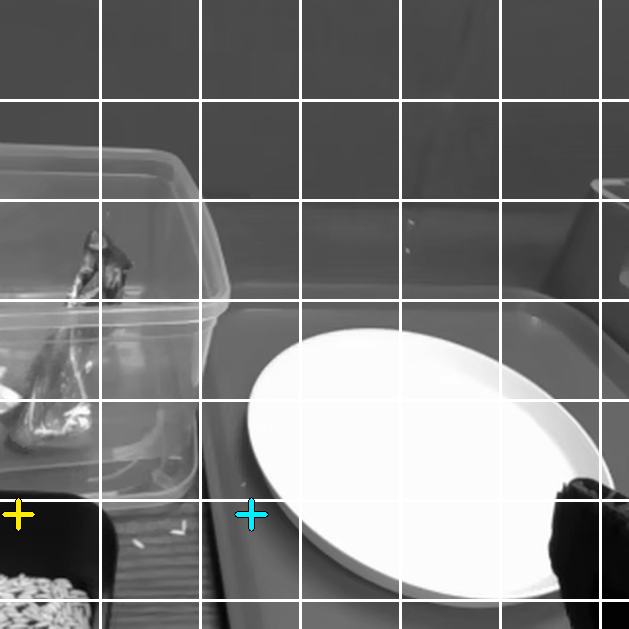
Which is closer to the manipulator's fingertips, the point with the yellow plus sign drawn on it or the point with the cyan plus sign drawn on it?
The point with the yellow plus sign drawn on it
